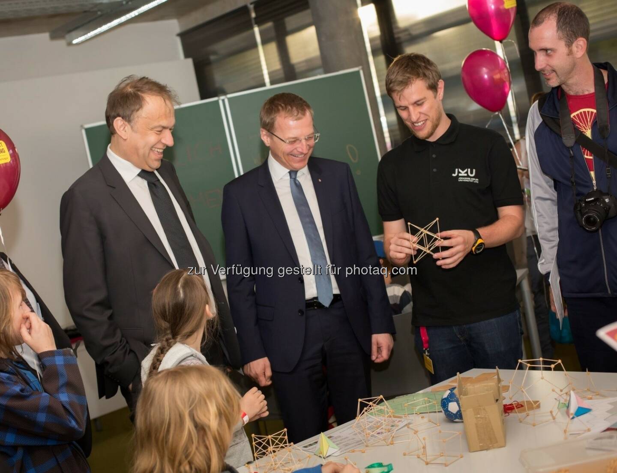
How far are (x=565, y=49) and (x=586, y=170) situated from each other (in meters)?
0.45

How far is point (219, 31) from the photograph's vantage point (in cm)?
821

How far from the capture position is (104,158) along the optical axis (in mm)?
2930

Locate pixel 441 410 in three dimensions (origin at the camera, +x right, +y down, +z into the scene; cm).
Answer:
(43, 56, 212)

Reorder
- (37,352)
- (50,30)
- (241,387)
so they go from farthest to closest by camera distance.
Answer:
(50,30)
(241,387)
(37,352)

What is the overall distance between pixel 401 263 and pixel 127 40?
6.34m

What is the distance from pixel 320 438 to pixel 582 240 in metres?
1.28

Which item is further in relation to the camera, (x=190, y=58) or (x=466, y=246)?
(x=190, y=58)

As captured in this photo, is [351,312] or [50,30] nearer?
[351,312]

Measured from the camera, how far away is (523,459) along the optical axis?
61.3 inches

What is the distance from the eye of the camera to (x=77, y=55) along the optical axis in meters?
7.62

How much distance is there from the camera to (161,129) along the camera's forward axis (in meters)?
2.91

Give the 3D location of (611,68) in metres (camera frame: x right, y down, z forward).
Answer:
(1.14, -0.63, 2.49)

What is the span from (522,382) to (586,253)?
616 mm

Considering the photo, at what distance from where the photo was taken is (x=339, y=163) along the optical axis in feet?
10.4

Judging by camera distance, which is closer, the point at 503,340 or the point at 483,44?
the point at 503,340

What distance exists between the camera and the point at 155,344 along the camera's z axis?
2.40 m

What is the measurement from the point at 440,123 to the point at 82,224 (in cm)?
157

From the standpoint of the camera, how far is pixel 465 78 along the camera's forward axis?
15.0ft

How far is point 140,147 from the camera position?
2.86 metres

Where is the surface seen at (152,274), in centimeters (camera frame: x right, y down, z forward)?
(-66, 16, 278)

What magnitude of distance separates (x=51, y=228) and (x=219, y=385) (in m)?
4.69

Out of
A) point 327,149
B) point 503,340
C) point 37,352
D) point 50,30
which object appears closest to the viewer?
point 37,352
